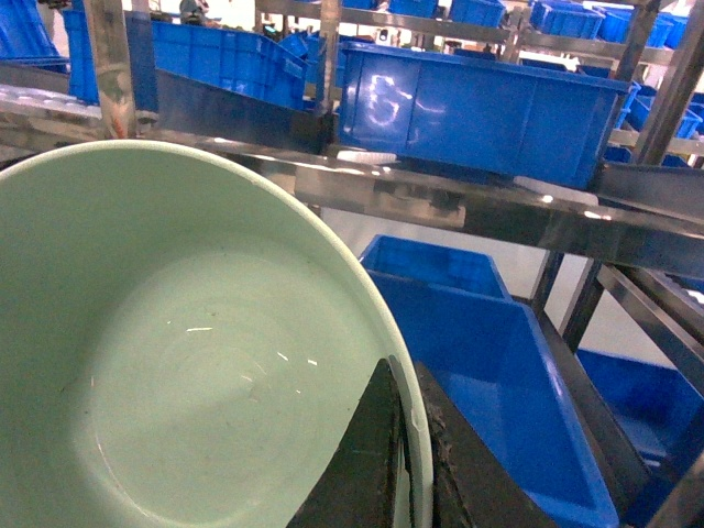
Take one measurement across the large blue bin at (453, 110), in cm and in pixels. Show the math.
Physical span ≈ 45.2 cm
Endpoints: (342, 92), (607, 136)
Apparent span = √((607 − 342)² + (136 − 92)²) = 269 px
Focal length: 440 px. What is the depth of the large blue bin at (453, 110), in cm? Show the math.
Depth = focal length × physical span ÷ apparent span = 440 × 45.2 ÷ 269 = 73.9 cm
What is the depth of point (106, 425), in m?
0.123
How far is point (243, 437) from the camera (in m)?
0.118
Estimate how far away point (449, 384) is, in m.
0.845
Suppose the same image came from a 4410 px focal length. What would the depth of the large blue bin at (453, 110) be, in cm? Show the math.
Depth = focal length × physical span ÷ apparent span = 4410 × 45.2 ÷ 269 = 741.0 cm
